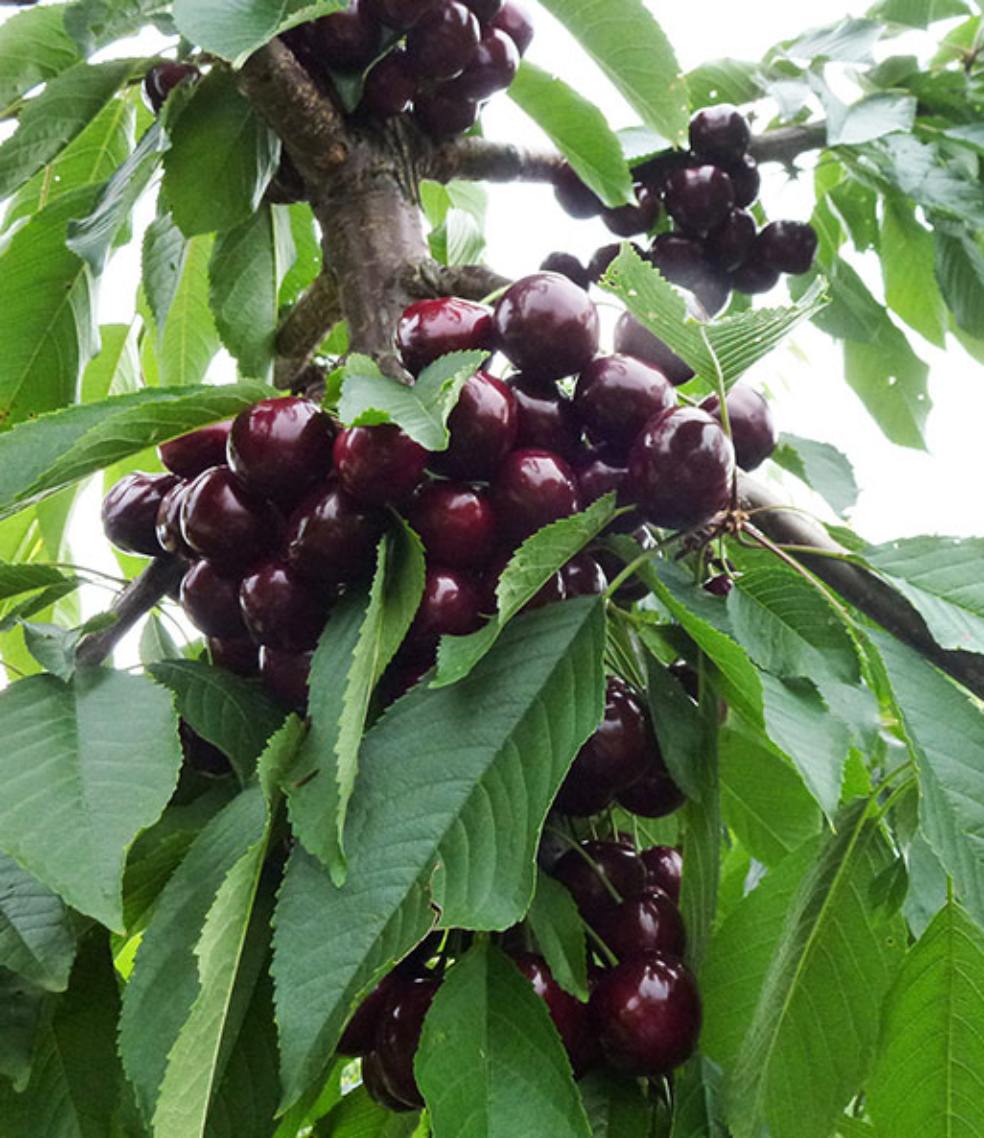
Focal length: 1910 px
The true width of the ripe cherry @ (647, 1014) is 27mm.
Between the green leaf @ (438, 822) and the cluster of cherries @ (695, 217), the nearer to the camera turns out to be the green leaf.
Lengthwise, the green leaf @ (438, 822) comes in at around 118mm.
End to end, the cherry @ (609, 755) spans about 30mm.
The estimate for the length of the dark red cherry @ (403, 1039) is 27mm.
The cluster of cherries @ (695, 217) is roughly 90mm across.
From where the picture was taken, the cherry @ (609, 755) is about 434mm away.
